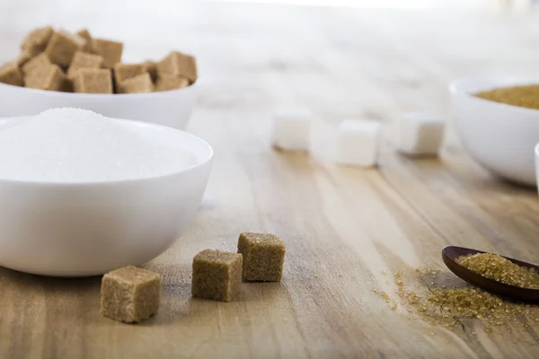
- Do you know how wide the white sugar cube seen at 357,142 is, in meters? Round it.
- 0.02 m
- In this image, which is closer: the white sugar cube seen at 357,142 or the brown sugar cube seen at 130,294?
- the brown sugar cube
